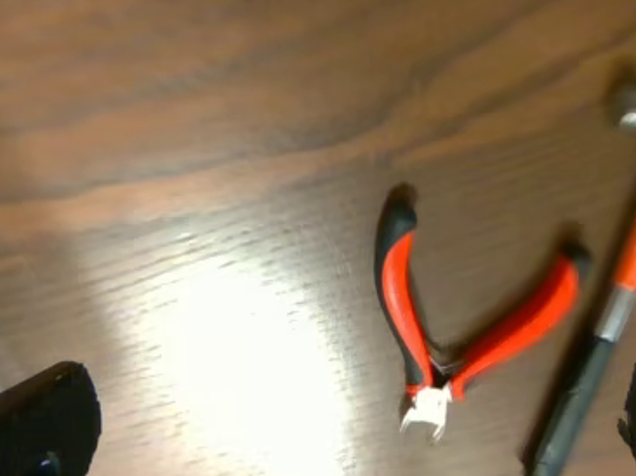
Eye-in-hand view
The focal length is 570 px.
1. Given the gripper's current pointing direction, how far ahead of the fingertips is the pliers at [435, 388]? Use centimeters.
Looks like 10.8 centimeters.
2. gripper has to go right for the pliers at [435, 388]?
Yes
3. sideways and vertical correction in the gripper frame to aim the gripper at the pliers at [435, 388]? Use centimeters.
It's 3.4 centimeters to the right and 9.6 centimeters down.
